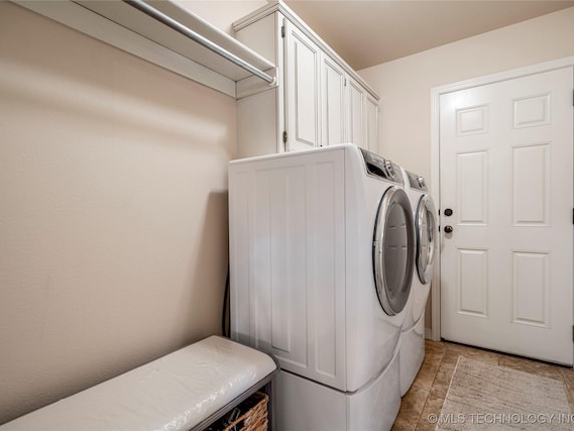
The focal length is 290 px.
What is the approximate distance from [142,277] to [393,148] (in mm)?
2434

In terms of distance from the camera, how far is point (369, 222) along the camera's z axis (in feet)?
3.59

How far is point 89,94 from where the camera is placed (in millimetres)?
1099

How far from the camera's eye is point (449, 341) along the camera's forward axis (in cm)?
250

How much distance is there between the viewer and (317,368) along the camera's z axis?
117cm

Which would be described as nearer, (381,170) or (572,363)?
(381,170)

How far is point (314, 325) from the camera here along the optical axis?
3.88ft

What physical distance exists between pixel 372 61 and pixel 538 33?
4.12 ft

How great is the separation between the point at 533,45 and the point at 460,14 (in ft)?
2.10

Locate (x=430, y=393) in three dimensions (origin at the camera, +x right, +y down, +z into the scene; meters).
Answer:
(0.89, 1.10, 1.75)

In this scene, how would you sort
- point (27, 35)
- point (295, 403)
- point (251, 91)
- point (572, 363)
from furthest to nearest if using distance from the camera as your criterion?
1. point (572, 363)
2. point (251, 91)
3. point (295, 403)
4. point (27, 35)

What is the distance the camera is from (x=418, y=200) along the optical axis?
1.71 metres

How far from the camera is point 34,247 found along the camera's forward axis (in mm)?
970

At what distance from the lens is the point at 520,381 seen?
187 centimetres

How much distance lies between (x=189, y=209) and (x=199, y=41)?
0.74 metres

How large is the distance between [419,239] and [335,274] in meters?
0.76

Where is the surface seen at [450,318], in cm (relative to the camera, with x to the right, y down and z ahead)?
(143, 90, 249)

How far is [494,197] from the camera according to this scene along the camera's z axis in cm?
231

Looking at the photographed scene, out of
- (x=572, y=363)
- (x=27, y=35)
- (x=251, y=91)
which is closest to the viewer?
(x=27, y=35)

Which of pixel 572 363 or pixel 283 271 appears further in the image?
pixel 572 363

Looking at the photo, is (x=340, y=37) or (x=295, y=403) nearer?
(x=295, y=403)

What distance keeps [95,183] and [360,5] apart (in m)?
2.06

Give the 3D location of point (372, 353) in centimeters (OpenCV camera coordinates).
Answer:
(35, 56, 116)
